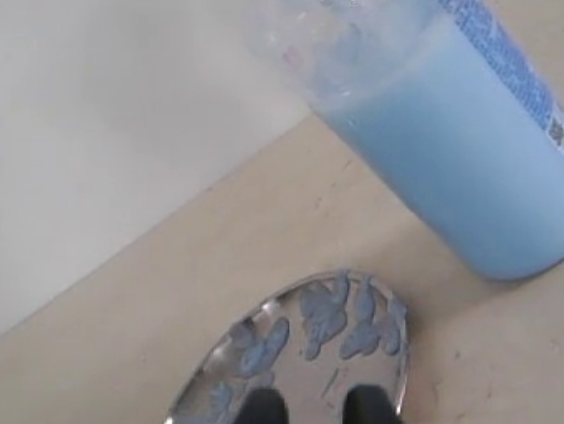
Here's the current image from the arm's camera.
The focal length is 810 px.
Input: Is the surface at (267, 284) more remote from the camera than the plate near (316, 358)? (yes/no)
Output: yes
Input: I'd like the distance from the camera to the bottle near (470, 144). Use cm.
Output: 35 cm
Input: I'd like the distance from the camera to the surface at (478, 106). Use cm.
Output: 34 cm
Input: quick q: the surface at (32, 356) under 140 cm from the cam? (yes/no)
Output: yes
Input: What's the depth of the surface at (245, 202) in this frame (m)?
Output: 0.71 m
